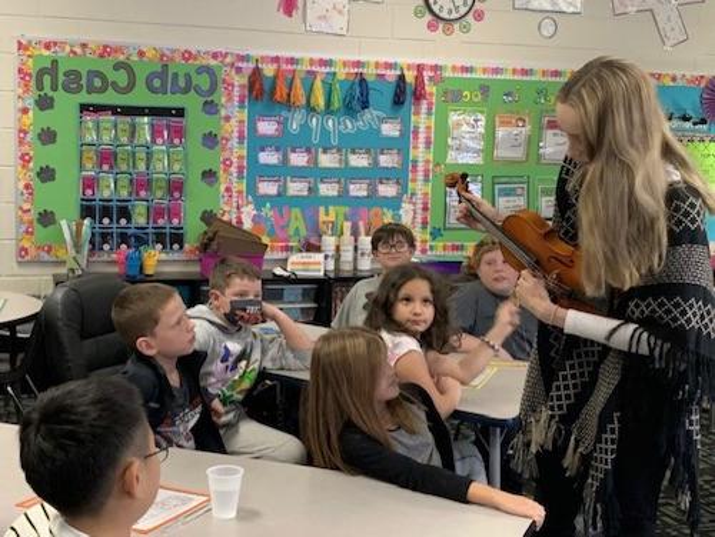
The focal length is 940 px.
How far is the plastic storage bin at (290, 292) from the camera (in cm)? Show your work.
Endpoints: (262, 293), (316, 293)
True span ≈ 31.4 cm
Span in the image = 316 - 262 = 54 px
Depth = focal length × true span / span in the image = 940 × 31.4 / 54 = 546.6 cm
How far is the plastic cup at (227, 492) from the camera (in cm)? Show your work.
Endpoints: (225, 464), (225, 519)
True span ≈ 11.2 cm
Span in the image = 519 - 464 = 55 px
Depth = focal length × true span / span in the image = 940 × 11.2 / 55 = 191.4 cm
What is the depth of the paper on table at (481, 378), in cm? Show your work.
Endpoints: (474, 387), (495, 366)
True span ≈ 10.7 cm
Span in the image = √((495 - 474)² + (387 - 366)²) = 30 px
Depth = focal length × true span / span in the image = 940 × 10.7 / 30 = 335.3 cm
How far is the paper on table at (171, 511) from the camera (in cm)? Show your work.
Endpoints: (133, 527), (209, 501)
True span ≈ 16.7 cm
Span in the image = √((209 - 133)² + (527 - 501)²) = 80 px
Depth = focal length × true span / span in the image = 940 × 16.7 / 80 = 196.2 cm
